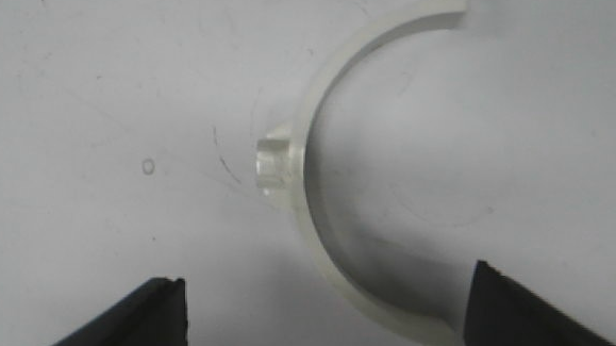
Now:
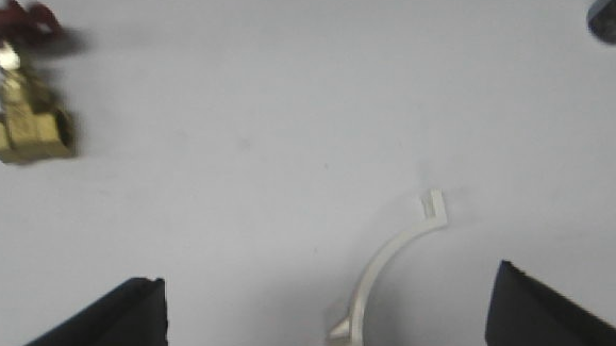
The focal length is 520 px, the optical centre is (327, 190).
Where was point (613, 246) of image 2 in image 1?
out of view
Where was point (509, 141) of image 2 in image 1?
out of view
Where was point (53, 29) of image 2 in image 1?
out of view
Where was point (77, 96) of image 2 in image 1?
out of view
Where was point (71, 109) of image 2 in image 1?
out of view
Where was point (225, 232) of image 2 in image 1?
out of view
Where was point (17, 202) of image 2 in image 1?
out of view
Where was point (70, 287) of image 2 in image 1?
out of view
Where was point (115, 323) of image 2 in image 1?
on the gripper
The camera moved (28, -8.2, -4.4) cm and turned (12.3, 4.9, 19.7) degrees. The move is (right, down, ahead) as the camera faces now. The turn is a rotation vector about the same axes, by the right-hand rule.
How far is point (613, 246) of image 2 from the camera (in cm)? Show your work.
Match in image 1: out of view, so can't triangulate
Estimated depth: about 28.5 cm
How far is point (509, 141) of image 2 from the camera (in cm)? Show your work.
Match in image 1: out of view, so can't triangulate
Estimated depth: about 29.6 cm
